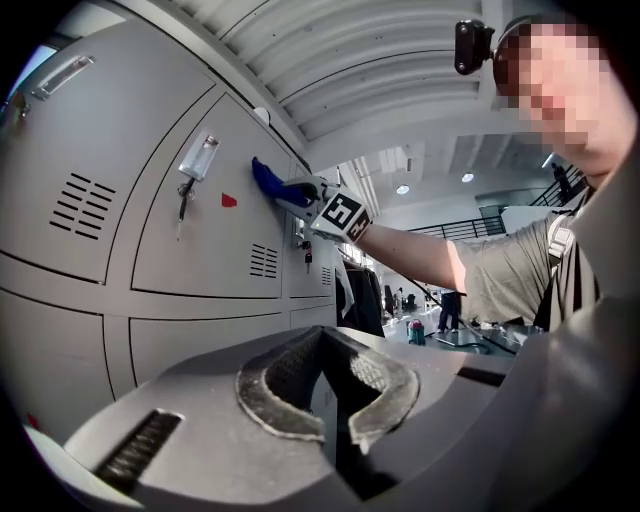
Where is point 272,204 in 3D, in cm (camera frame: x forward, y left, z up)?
(33.1, 11.1, 11.6)

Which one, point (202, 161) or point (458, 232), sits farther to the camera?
point (458, 232)

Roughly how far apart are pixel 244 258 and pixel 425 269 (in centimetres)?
34.9

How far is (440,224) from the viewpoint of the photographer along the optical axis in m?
5.120

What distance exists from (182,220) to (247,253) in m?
0.119

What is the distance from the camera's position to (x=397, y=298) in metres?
5.958

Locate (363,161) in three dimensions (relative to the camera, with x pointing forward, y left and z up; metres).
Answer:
(3.930, -1.261, 2.730)

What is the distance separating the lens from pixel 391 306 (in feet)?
18.625

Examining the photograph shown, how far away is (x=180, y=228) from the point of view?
15.6cm

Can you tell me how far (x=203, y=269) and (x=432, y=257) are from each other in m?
0.398

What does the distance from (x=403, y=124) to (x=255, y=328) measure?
63.37 inches

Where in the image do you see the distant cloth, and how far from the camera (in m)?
(265, 180), 0.285 m

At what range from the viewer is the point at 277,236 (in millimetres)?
335

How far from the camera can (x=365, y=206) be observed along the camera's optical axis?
8.75 inches

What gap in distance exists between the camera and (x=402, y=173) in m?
4.499

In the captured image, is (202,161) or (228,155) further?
(228,155)

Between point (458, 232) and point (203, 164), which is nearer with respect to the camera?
point (203, 164)

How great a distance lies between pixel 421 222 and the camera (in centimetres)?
547.5
